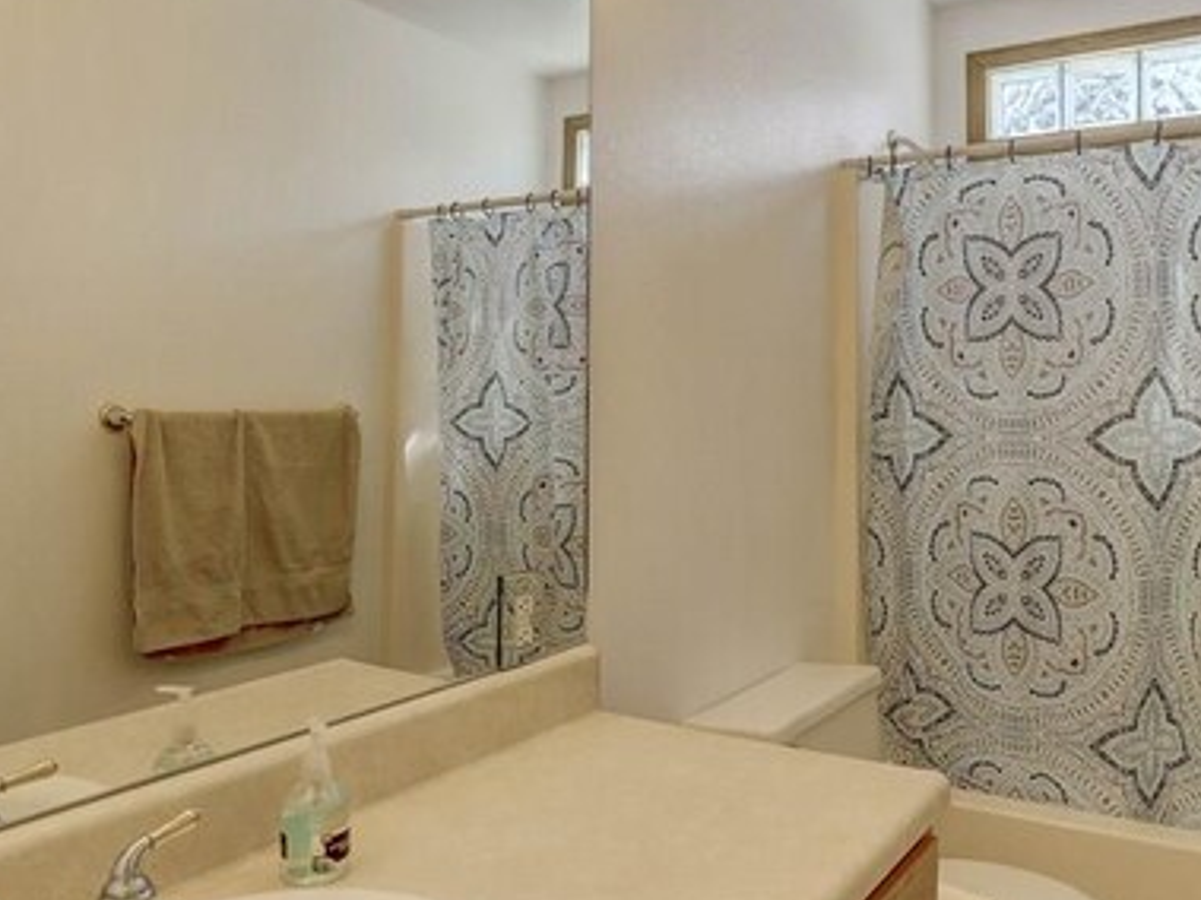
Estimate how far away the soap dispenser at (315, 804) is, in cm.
97.7
